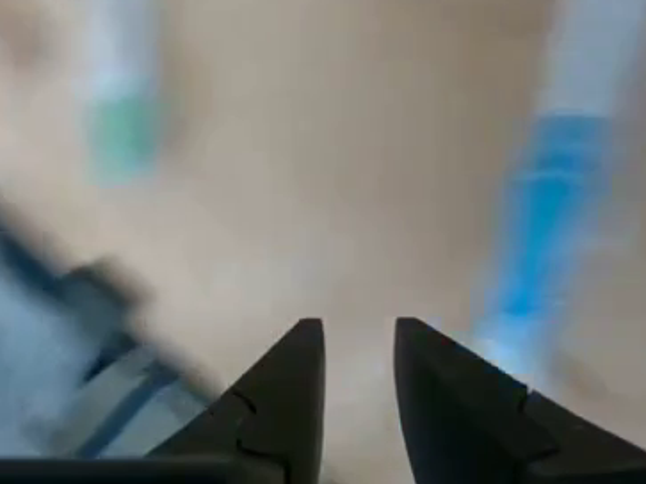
[INFO] left-right and up-down from the gripper axis to the toothbrush @ [609, 0]: 0.04 m right; 0.06 m up.
[INFO] range to the toothbrush @ [609, 0]: 0.10 m.
